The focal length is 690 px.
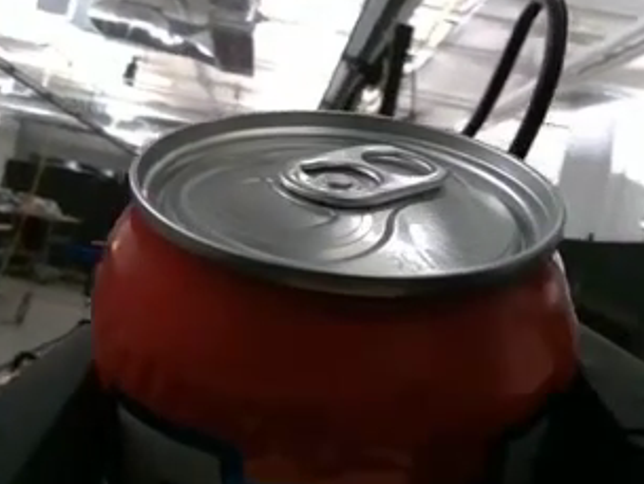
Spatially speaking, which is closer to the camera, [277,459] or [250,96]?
[277,459]

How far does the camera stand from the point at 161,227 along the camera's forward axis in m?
0.08

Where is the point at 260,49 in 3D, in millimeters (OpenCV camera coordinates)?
(-483, -1485, 5278)

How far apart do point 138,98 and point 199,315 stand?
5627 mm

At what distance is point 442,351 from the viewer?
0.244 ft

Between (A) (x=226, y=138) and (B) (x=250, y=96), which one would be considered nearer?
(A) (x=226, y=138)

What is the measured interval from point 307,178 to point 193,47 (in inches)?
218.41

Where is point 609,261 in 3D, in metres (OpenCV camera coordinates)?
(1.547, 0.104, 4.094)

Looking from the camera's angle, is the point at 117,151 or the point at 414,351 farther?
the point at 117,151

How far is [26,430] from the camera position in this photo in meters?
0.07

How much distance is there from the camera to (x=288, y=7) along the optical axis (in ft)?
15.64

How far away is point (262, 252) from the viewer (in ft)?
0.25

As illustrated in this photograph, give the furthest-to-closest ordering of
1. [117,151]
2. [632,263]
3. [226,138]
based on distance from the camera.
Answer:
1. [117,151]
2. [632,263]
3. [226,138]

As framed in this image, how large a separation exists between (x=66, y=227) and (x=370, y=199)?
18.540ft

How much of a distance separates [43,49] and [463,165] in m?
5.70

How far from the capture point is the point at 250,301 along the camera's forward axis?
73 mm

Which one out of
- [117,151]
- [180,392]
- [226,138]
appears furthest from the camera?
[117,151]

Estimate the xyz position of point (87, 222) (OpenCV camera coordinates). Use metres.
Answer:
(-1.924, -0.156, 5.395)

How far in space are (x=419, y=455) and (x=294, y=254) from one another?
0.02m

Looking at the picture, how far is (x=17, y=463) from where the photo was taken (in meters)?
0.06

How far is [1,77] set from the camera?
16.765ft

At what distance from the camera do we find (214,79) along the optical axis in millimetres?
5514

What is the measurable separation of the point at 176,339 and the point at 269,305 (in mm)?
11
